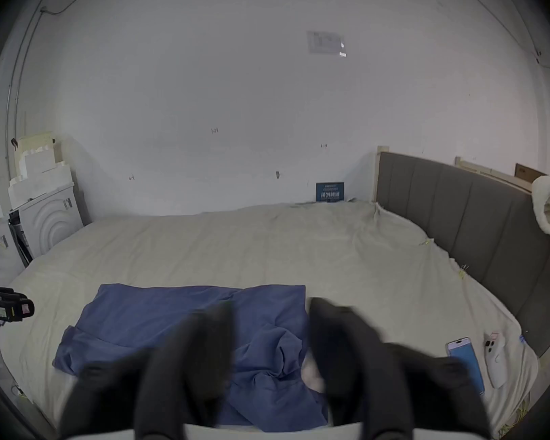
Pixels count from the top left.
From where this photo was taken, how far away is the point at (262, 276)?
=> around 531 millimetres
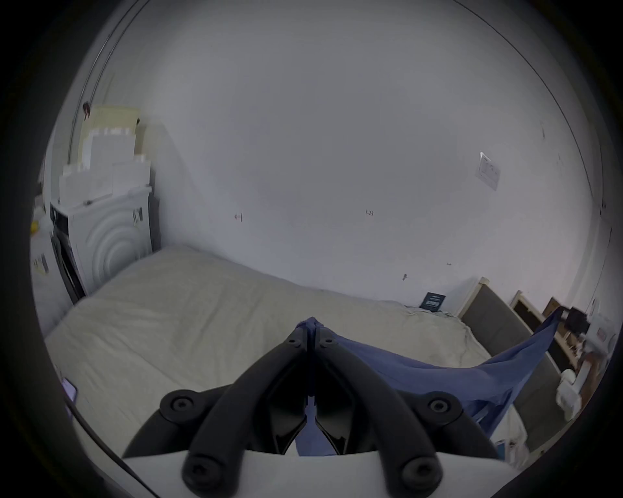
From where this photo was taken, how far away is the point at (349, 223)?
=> around 882 millimetres
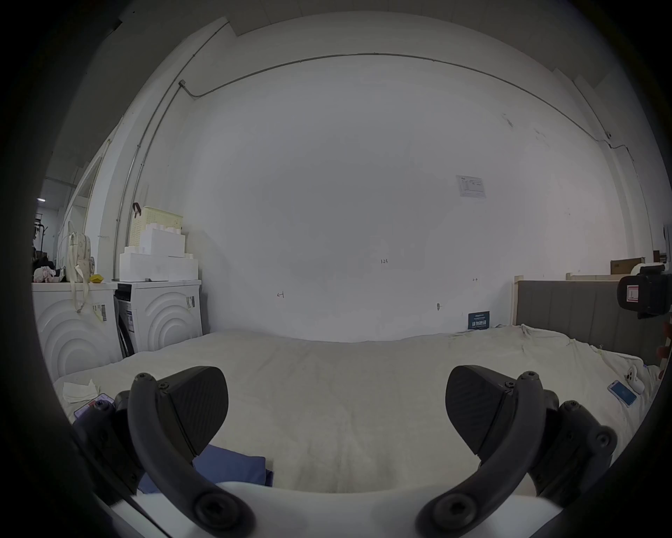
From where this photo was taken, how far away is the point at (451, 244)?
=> around 1107 millimetres
